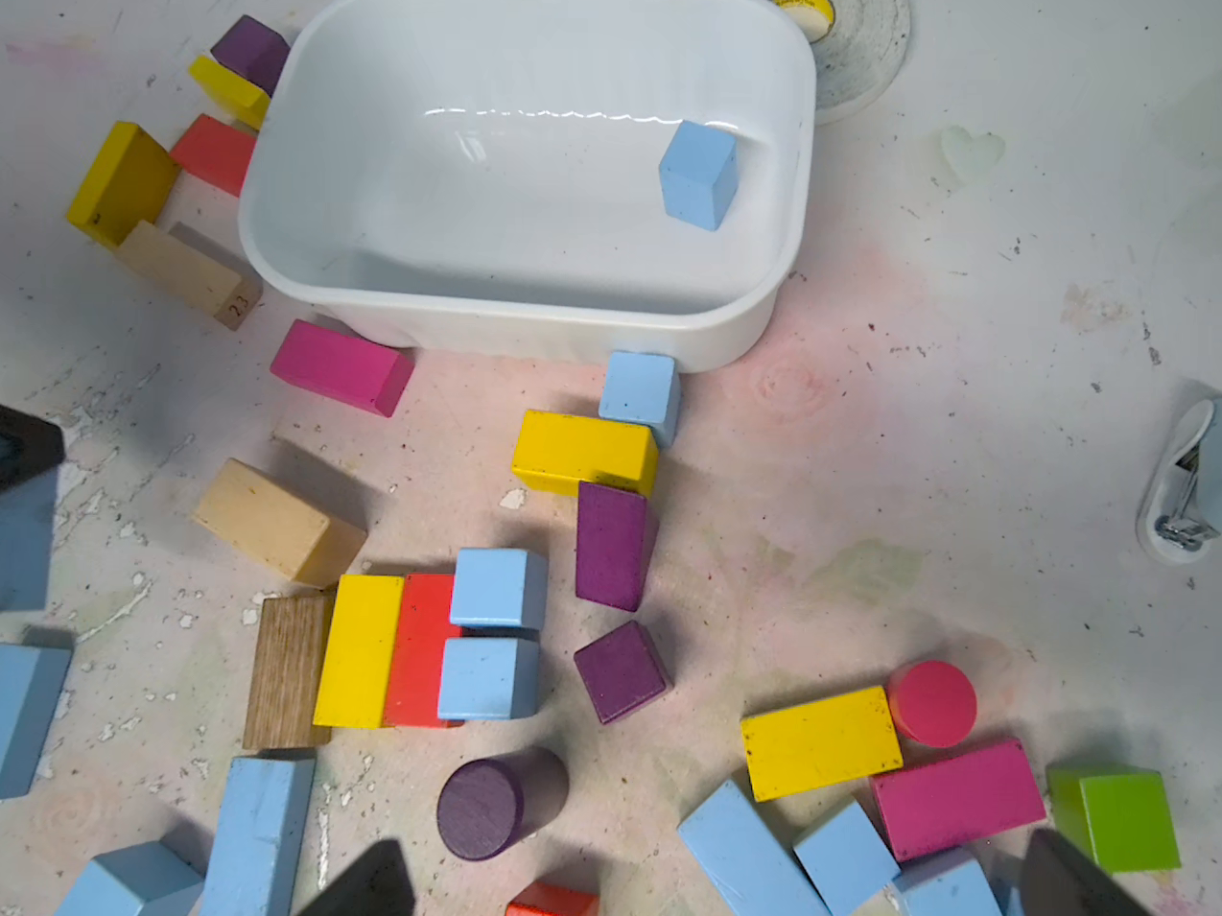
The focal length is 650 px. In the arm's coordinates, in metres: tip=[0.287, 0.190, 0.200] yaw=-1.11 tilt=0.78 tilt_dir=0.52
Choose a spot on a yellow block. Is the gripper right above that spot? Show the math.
Yellow block: at (815, 744)
Where the gripper would land: (731, 772)
Gap right in the picture ≈ 0.034 m
Gap up in the picture ≈ 0.011 m
Picture right, in the arm's axes = (cos(yaw), sin(yaw)) = (cos(-1.11), sin(-1.11)) = (0.445, -0.896)
Picture up, in the arm's axes = (-sin(yaw), cos(yaw)) = (0.896, 0.445)
Move = gap right · picture right + gap up · picture up = 0.034 · (0.445, -0.896) + 0.011 · (0.896, 0.445) = (0.025, -0.026) m
New position = tip + move = (0.287, 0.190) + (0.025, -0.026) = (0.312, 0.164) m
Length of the move = √(0.025² + (-0.026)²) = 0.036 m
Lined up (within 0.02 m)? 0.036 ≥ 0.02, so no
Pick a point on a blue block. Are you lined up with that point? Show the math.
Blue block: at (738, 852)
Where the gripper would land: (731, 772)
Gap right in the picture ≈ 0.003 m
Gap up in the picture ≈ -0.026 m
Picture right, in the arm's axes = (cos(yaw), sin(yaw)) = (cos(-1.11), sin(-1.11)) = (0.445, -0.896)
Picture up, in the arm's axes = (-sin(yaw), cos(yaw)) = (0.896, 0.445)
Move = gap right · picture right + gap up · picture up = 0.003 · (0.445, -0.896) + (-0.026) · (0.896, 0.445) = (-0.022, -0.014) m
New position = tip + move = (0.287, 0.190) + (-0.022, -0.014) = (0.265, 0.176) m
Length of the move = √((-0.022)² + (-0.014)²) = 0.026 m
Lined up (within 0.02 m)? 0.026 ≥ 0.02, so no
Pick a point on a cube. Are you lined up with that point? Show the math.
Cube: at (700, 156)
Where the gripper would land: (731, 772)
Gap right in the picture ≈ -0.011 m
Gap up in the picture ≈ 0.261 m
Picture right, in the arm's axes = (cos(yaw), sin(yaw)) = (cos(-1.11), sin(-1.11)) = (0.445, -0.896)
Picture up, in the arm's axes = (-sin(yaw), cos(yaw)) = (0.896, 0.445)
Move = gap right · picture right + gap up · picture up = -0.011 · (0.445, -0.896) + 0.261 · (0.896, 0.445) = (0.229, 0.126) m
New position = tip + move = (0.287, 0.190) + (0.229, 0.126) = (0.516, 0.316) m
Length of the move = √(0.229² + 0.126²) = 0.261 m
Lined up (within 0.02 m)? 0.261 ≥ 0.02, so no
